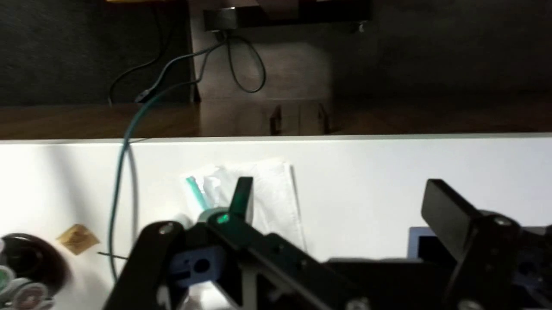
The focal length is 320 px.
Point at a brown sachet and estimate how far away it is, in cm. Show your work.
Pixel: (74, 240)
Edges: (67, 228), (86, 250)
Size in pixels = √((86 - 67)² + (250 - 228)²) = 29 px
Actual size ≈ 5.4 cm
Distance = focal length · actual size / size in pixels = 320 · 5.4 / 29 = 59.6 cm
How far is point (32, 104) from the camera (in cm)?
140.3
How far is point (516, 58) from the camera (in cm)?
126.6
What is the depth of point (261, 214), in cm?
55.3
